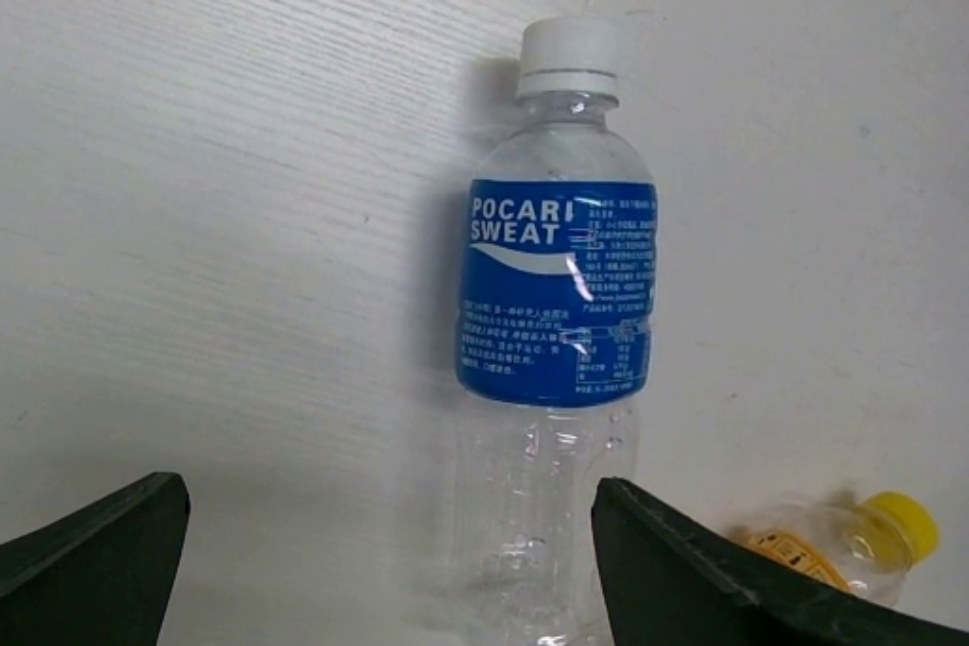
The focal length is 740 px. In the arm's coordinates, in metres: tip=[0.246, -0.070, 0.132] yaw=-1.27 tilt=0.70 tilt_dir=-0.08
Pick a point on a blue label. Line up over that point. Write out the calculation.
Blue label: at (563, 252)
Going straight down, the gripper lands at: (299, 379)
Gap right in the image ≈ 0.068 m
Gap up in the image ≈ 0.045 m
Image right, in the arm's axes = (cos(yaw), sin(yaw)) = (cos(-1.27), sin(-1.27)) = (0.296, -0.955)
Image up, in the arm's axes = (-sin(yaw), cos(yaw)) = (0.955, 0.296)
Move = gap right * image right + gap up * image up = 0.068 * (0.296, -0.955) + 0.045 * (0.955, 0.296) = (0.063, -0.052) m
Goal = tip + move = (0.246, -0.070) + (0.063, -0.052) = (0.309, -0.122) m
Distance to move = sqrt(0.063^2 + (-0.052)^2) = 0.082 m
Lined up before the move (within 0.02 m)? 0.082 >= 0.02, so no
